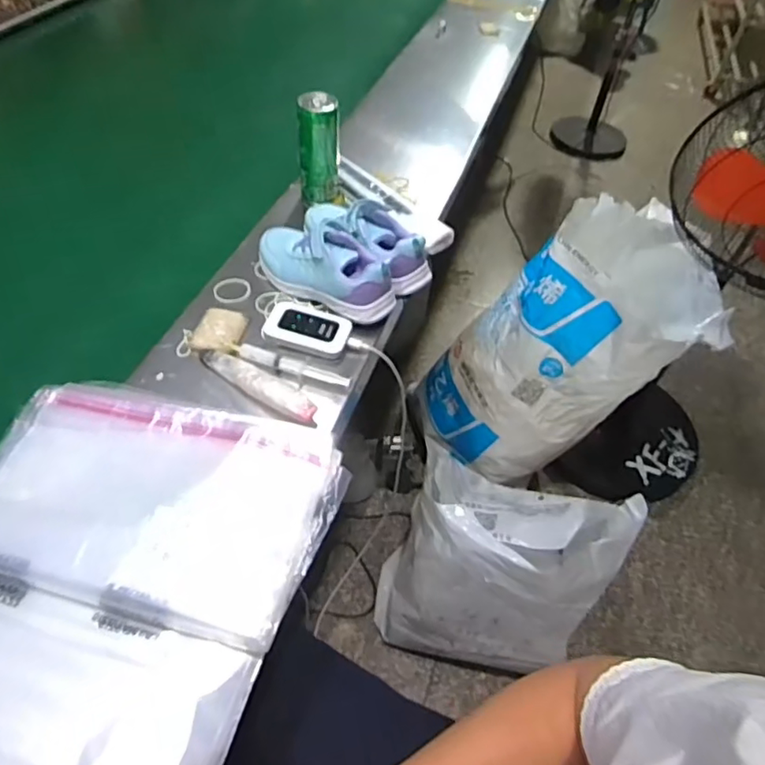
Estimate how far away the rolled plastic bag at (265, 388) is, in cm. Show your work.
Edge pixels: (201, 353), (314, 414)
Actual size ≈ 14.4 cm
Size in the image = √((314 - 201)² + (414 - 353)²) = 128 px
Focal length ≈ 590 px
Depth = focal length · actual size / size in the image = 590 · 14.4 / 128 = 66.4 cm
